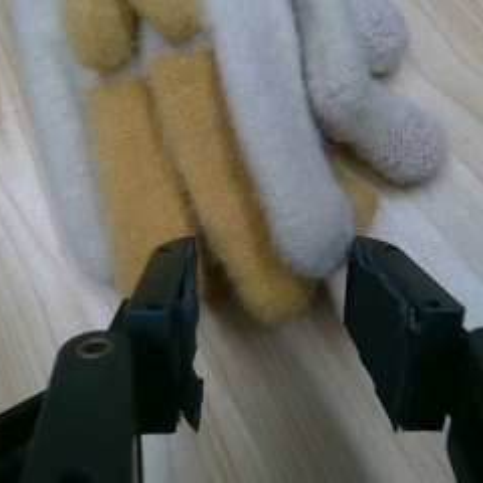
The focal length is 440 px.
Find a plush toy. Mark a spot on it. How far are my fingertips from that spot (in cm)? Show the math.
Where the fingertips would meet: pixel (269, 266), depth: about 11.2 cm
Plush toy: pixel (208, 85), depth: about 11.1 cm
Forward = object depth - fingertip depth = 11.1 - 11.2 = -0.1 cm
Right of the fingertips: about -1.6 cm
Down from the fingertips: about -4.6 cm
Straight-line distance = sqrt(forward^2 + right^2 + down^2) = sqrt((-0.1)^2 + (-1.6)^2 + (-4.6)^2) = 4.9 cm
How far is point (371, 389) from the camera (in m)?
0.111
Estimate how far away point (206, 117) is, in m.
0.112
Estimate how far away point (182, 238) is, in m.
0.105
